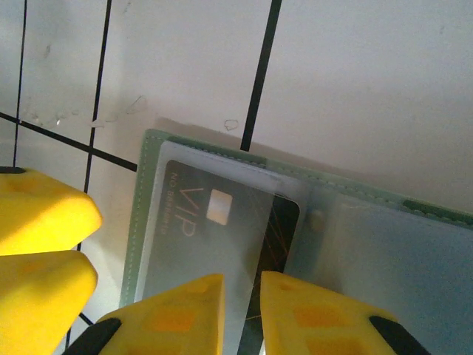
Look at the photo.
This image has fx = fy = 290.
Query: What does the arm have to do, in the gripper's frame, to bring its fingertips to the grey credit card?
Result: left: 8 mm, up: 13 mm, forward: 17 mm
